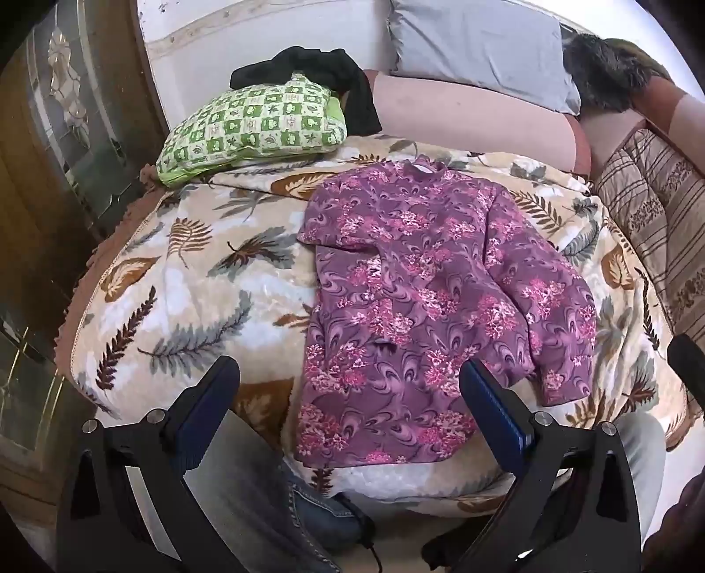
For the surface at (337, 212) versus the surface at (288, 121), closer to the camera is the surface at (337, 212).
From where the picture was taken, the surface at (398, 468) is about twenty-four centimetres away.
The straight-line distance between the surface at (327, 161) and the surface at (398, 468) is sixty-four centimetres.
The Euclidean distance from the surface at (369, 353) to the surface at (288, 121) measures fifty-three centimetres.
